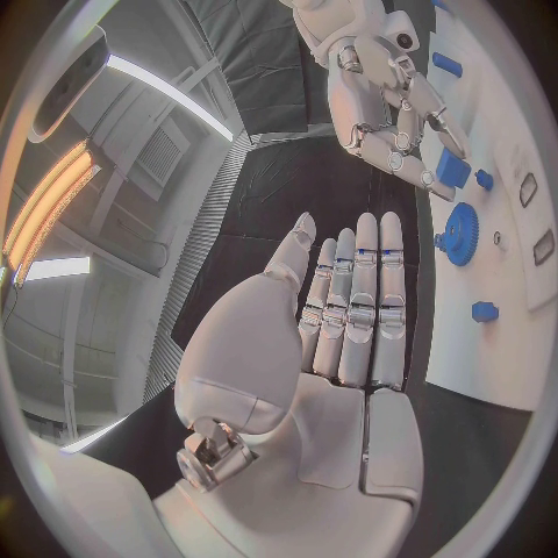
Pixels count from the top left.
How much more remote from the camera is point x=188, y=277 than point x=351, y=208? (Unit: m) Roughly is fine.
By about 0.5m.
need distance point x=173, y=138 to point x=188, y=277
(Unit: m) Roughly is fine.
Looks like 1.6m.
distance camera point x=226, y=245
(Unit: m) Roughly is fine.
Its depth is about 1.1m.
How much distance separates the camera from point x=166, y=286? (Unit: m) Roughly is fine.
Approximately 1.4m.
